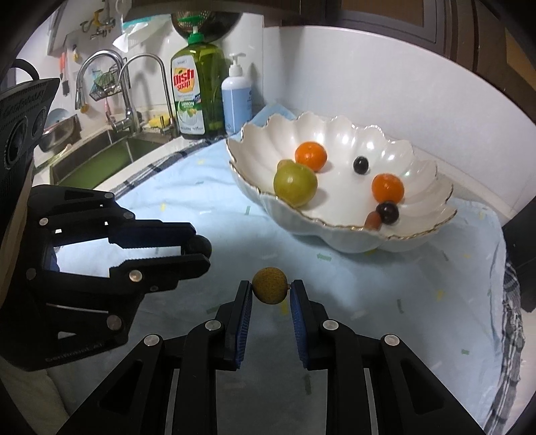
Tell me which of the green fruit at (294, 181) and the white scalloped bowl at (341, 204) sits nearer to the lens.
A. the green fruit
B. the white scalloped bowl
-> A.
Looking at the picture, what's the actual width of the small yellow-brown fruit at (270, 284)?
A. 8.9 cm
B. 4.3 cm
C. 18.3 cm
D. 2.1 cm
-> D.
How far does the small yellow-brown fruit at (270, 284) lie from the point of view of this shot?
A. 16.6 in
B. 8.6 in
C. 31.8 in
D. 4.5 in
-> D.
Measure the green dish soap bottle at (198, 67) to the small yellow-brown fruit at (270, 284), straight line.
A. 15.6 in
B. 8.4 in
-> A.
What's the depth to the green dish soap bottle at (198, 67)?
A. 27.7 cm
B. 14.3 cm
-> A.
